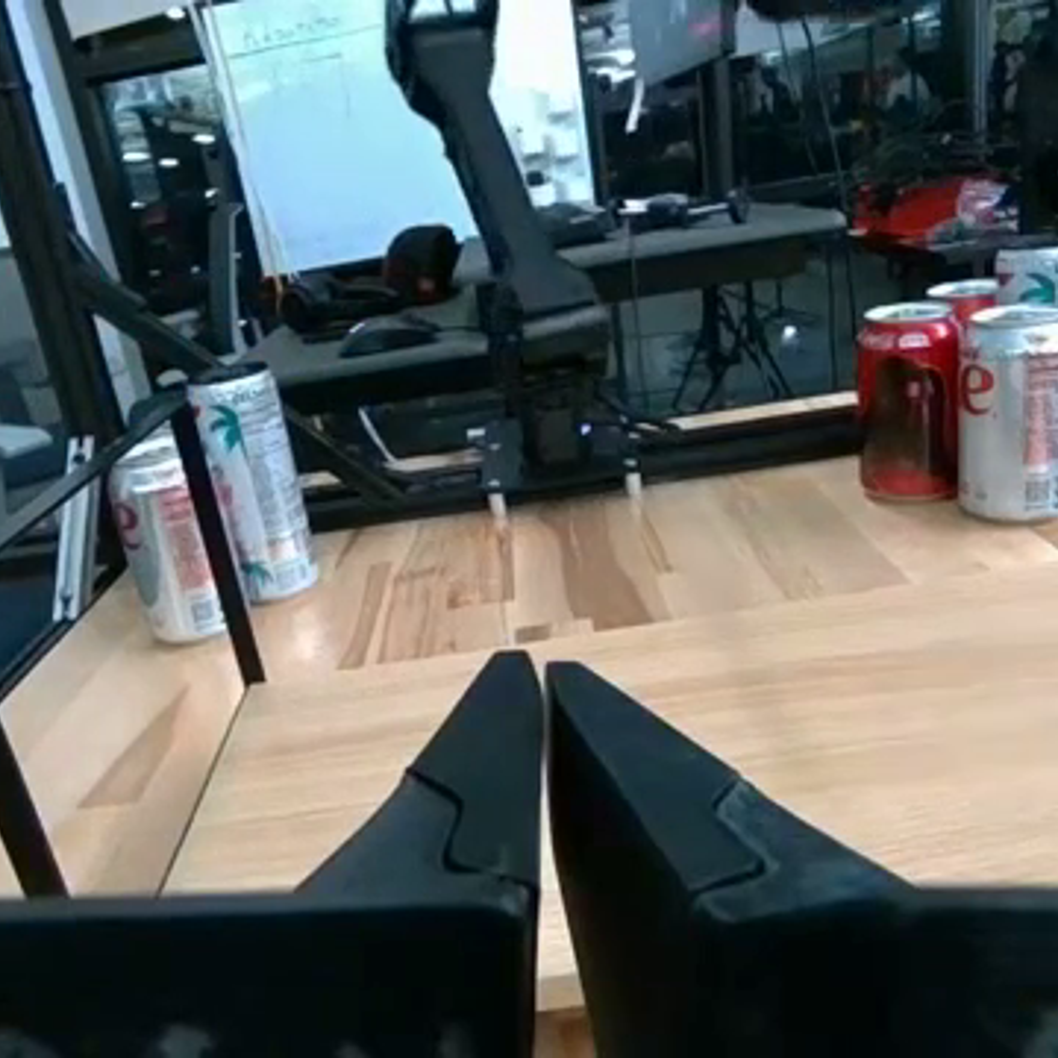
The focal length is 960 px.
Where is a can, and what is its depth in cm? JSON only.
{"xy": [1024, 456], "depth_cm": 55.4}
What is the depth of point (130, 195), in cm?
352.1
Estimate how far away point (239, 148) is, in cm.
325.8
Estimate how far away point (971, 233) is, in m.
2.43
